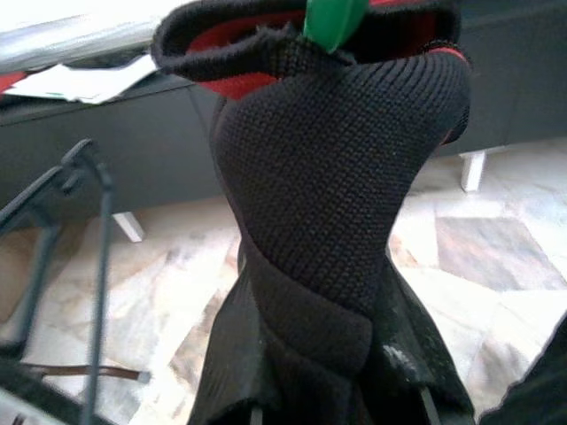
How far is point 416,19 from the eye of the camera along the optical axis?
0.067m

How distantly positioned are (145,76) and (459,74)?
0.855 metres

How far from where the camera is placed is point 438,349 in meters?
0.062

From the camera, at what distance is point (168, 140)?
2.812ft

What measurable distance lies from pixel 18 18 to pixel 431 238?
133.6cm

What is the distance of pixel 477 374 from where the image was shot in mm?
740

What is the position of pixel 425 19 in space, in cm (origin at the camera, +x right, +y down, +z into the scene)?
(2.6, -3.6, 6.7)

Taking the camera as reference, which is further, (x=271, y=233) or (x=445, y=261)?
(x=445, y=261)

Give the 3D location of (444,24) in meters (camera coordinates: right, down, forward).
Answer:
(0.030, -0.036, 0.068)

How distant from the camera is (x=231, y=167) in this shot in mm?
61

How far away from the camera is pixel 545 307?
81.6 cm

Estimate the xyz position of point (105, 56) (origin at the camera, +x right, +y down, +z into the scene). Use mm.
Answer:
(-417, -358, 821)

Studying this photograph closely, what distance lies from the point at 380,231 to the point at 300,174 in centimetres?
1.6

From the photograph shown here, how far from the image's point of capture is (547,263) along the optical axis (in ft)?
2.934

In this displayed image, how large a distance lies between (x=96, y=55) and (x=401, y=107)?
3.165 feet

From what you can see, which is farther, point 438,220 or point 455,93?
point 438,220

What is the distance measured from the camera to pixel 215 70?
6.0 cm

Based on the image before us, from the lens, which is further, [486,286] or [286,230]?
[486,286]

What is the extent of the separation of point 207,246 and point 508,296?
33.65 inches

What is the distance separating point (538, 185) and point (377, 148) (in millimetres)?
1286

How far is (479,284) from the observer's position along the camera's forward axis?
0.878m
